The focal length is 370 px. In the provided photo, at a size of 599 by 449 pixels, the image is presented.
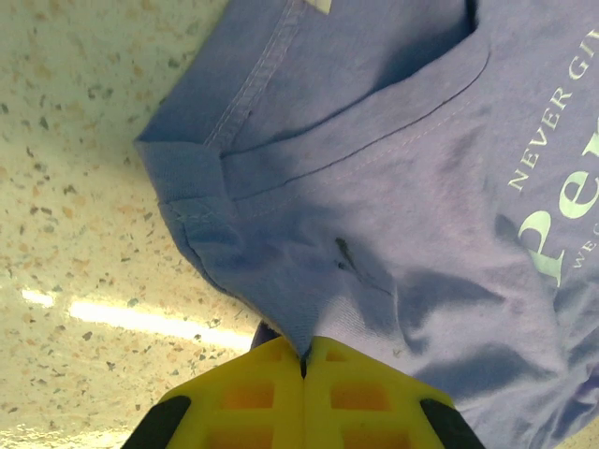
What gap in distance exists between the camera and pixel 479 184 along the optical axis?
156 millimetres

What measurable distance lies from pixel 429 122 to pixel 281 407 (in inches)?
4.71

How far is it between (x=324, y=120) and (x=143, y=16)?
0.064m

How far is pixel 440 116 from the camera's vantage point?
14.1 centimetres

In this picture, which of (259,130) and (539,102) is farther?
(539,102)

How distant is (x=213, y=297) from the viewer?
0.138 meters

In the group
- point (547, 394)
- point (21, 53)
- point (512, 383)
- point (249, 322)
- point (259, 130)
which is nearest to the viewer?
point (21, 53)

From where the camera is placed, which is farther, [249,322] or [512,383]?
[512,383]

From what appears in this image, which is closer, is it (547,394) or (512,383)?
(512,383)

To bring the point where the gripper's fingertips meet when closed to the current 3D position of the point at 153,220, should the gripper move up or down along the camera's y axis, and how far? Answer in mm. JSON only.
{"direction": "up", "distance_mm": 35}

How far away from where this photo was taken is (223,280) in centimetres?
10.9

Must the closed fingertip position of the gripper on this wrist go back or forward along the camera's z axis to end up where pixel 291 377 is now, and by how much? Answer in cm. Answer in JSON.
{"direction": "back", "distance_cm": 2.4}

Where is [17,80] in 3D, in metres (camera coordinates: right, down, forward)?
(-0.075, -0.038, 0.096)

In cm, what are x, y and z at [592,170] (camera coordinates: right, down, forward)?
(15.8, -2.9, 19.4)

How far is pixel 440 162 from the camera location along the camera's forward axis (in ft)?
0.491

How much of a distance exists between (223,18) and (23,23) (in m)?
0.051

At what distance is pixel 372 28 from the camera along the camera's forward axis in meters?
0.126

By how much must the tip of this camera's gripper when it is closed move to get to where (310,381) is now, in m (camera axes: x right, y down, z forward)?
(0.001, -0.005, -0.026)

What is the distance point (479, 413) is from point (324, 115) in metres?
0.194

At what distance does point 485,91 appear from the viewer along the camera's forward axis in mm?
147

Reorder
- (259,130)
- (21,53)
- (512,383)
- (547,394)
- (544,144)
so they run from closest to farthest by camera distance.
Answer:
(21,53)
(259,130)
(544,144)
(512,383)
(547,394)

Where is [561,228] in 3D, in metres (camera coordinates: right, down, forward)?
(0.145, 0.003, 0.200)

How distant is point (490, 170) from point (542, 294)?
0.080 m

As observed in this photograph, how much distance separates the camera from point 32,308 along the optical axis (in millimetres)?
116

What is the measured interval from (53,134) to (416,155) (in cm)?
12.4

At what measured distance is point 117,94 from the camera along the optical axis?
105 millimetres

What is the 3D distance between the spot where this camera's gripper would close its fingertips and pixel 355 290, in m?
0.057
